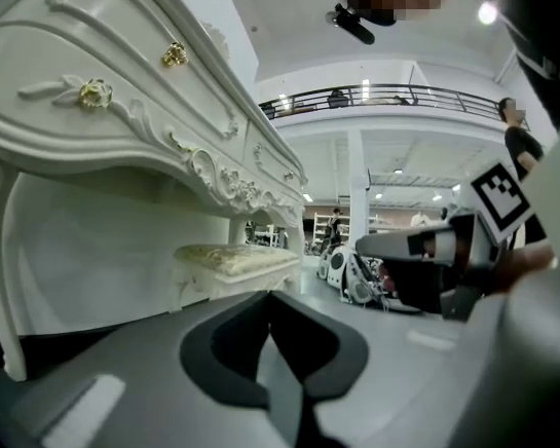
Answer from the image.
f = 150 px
Measured from the camera, the farther of the stool at <235, 259> and the table at <138, 105> is the stool.
The surface at <399, 251> is at a depth of 13.4 centimeters.
Measured point to point, the stool at <235, 259> and the table at <138, 105> are 30.3 centimeters apart.
From the viewpoint of this photo, the surface at <303, 140> is 286.1 centimeters away.
